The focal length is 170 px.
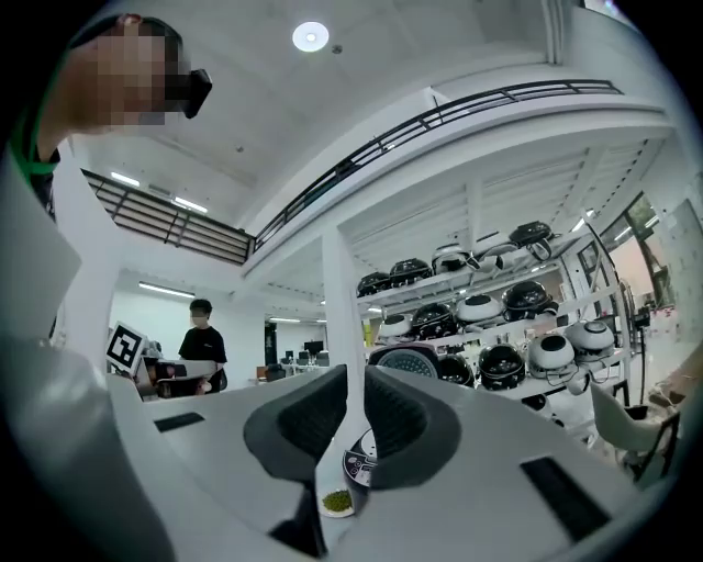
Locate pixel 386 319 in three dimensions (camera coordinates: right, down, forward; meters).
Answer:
(0.264, 0.282, 1.400)

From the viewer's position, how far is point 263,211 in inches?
166.34

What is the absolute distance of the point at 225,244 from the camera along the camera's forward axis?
290.4 centimetres

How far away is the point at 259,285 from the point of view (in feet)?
9.863

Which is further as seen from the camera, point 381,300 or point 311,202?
point 311,202

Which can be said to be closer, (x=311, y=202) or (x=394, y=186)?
(x=394, y=186)

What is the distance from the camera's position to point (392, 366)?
0.585 metres

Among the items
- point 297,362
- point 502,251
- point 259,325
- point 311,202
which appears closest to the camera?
point 502,251

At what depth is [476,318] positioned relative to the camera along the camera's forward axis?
908mm

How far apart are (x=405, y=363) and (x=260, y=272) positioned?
270.1cm

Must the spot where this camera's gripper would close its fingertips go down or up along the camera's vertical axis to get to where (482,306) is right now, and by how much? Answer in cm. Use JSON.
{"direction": "down", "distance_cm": 7.2}

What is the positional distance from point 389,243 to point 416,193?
1239 millimetres

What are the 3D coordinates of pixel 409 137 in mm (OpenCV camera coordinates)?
(685, -1909, 1639)

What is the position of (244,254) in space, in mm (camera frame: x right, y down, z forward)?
(-2459, -737, 3253)

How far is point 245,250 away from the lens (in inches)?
129.60

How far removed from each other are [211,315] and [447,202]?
17.006 feet

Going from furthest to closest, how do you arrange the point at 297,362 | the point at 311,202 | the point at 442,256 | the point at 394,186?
the point at 297,362 > the point at 311,202 > the point at 394,186 > the point at 442,256

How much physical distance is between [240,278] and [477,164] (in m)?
4.068

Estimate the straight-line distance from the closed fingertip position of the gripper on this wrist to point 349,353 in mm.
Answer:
1286

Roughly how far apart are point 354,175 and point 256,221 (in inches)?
170.63

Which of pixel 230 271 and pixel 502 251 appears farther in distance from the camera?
pixel 230 271

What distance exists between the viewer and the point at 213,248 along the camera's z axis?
8.754ft

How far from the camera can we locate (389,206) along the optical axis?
1485mm

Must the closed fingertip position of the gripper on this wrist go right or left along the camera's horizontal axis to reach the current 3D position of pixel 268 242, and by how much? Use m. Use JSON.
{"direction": "left", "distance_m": 1.347}

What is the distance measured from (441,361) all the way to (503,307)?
0.616 metres

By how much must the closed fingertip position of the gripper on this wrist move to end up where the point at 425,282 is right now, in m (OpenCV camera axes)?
(0.517, -0.087, 1.045)

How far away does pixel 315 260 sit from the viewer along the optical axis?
284.7 centimetres
